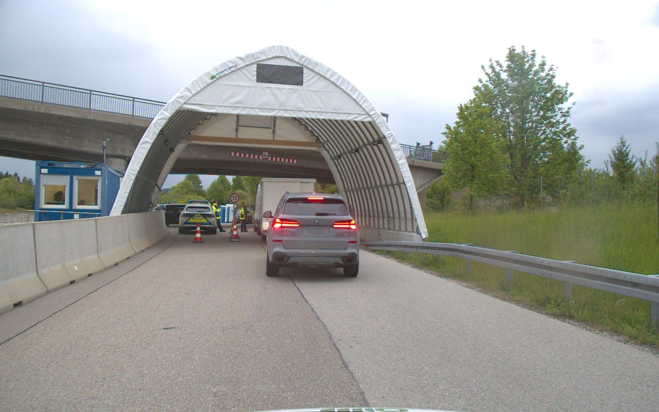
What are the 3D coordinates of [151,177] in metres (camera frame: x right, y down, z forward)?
(-8.14, -1.06, 24.63)

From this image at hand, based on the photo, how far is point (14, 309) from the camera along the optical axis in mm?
8008

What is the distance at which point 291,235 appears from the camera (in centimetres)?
1105

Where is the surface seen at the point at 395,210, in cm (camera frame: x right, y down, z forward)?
(249, 33, 2279)

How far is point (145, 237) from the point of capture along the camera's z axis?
18.9 meters

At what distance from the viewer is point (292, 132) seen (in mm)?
29154

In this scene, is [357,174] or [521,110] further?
[521,110]

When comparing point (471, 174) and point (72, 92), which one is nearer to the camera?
point (471, 174)

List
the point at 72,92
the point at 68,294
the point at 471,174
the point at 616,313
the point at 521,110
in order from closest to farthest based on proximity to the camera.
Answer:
the point at 616,313 < the point at 68,294 < the point at 471,174 < the point at 72,92 < the point at 521,110

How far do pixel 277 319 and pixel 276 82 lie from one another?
12.8 m

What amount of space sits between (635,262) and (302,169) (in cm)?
4164

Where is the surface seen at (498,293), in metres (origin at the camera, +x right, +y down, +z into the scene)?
(2.99, 1.58, 10.10)

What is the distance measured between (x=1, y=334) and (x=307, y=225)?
5783 mm

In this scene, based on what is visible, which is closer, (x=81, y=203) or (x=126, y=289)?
(x=126, y=289)

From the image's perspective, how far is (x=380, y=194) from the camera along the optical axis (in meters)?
24.2

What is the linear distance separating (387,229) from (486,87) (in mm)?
17810

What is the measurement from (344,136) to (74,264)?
15.8m

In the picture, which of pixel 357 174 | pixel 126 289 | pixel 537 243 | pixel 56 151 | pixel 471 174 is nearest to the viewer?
pixel 126 289

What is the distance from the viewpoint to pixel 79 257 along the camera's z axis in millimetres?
11351

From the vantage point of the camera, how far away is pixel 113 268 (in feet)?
42.8

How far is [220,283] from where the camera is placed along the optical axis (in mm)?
10568

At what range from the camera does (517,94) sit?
33.6m

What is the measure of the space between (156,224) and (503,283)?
15675 millimetres
